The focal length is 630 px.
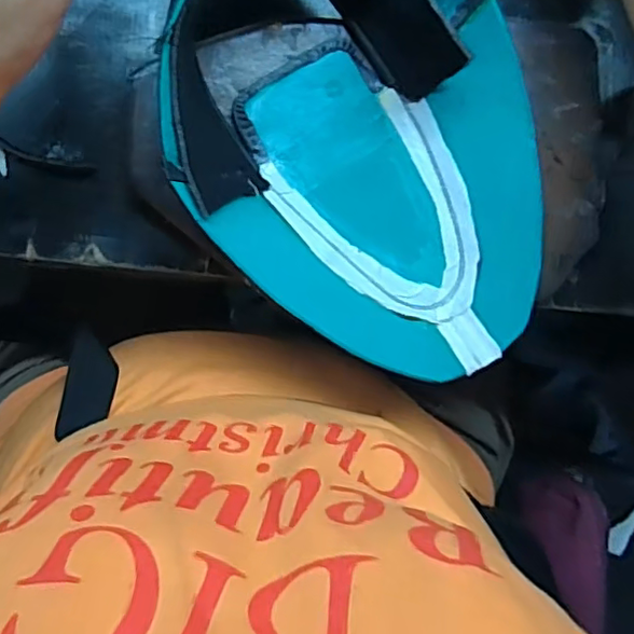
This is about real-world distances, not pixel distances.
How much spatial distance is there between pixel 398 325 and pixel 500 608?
14.8 cm

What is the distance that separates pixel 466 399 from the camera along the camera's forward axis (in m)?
0.551

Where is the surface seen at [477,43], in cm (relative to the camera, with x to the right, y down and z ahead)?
(8.2, -14.8, 33.9)

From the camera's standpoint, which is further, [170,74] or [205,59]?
[205,59]

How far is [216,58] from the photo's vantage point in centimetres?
34.6

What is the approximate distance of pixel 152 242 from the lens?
0.360 m

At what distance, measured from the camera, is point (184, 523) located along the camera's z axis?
257mm

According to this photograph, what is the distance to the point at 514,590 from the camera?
26.0cm

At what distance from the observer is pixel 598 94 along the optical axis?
39.6 cm

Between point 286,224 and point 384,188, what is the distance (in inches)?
2.45

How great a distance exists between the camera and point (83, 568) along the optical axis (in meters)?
0.225

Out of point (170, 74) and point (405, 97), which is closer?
point (170, 74)

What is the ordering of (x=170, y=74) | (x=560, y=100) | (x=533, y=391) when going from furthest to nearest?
(x=533, y=391) > (x=560, y=100) > (x=170, y=74)

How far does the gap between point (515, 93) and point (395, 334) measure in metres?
0.142

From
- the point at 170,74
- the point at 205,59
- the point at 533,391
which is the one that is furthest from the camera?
the point at 533,391

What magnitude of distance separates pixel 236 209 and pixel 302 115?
76 mm

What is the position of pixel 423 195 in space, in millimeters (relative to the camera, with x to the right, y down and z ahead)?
(56, -72, 367)

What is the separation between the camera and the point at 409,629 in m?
0.232

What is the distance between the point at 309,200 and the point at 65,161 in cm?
14.7

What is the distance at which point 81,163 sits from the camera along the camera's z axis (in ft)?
1.155

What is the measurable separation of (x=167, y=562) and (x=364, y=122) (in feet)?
0.812

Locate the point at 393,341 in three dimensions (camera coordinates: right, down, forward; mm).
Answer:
(36, 8, 361)
